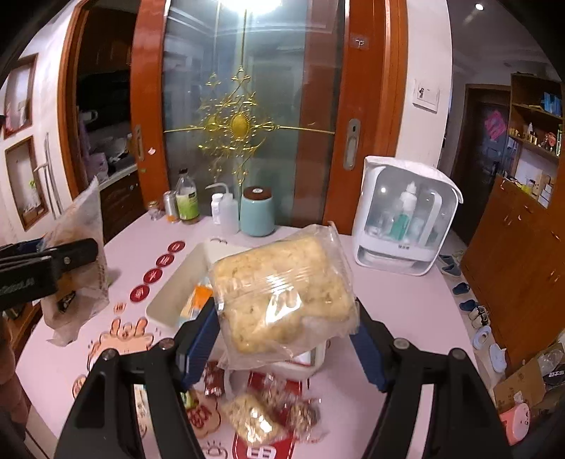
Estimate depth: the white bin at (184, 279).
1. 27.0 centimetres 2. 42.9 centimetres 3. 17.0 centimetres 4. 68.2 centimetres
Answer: 2
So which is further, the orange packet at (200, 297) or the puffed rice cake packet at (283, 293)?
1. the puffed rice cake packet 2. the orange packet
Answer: 2
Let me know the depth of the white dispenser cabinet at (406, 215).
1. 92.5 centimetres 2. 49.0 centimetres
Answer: 2
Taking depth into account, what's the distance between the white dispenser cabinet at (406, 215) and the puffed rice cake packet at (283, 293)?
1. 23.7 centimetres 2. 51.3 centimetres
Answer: 2
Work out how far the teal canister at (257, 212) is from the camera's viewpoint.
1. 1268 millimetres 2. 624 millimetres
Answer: 2
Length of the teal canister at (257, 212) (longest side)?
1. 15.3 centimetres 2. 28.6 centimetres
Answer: 1
